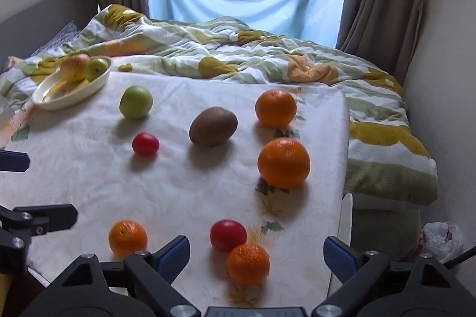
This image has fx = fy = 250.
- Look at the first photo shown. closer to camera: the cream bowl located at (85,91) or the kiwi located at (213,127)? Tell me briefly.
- Closer: the kiwi
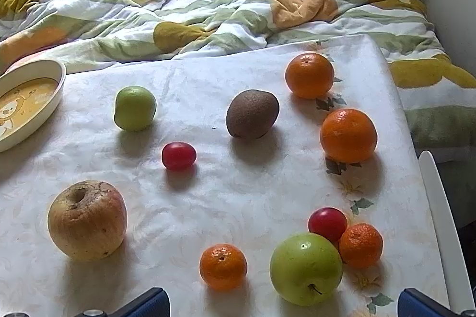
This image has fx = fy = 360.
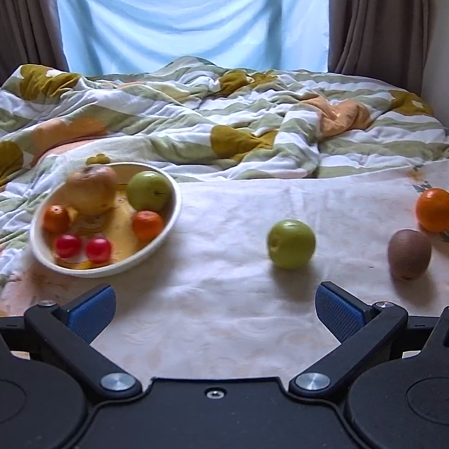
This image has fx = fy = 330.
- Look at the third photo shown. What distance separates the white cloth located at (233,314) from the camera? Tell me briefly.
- That's 30.6cm.
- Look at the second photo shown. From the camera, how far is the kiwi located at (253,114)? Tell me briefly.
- 34.6cm, roughly.
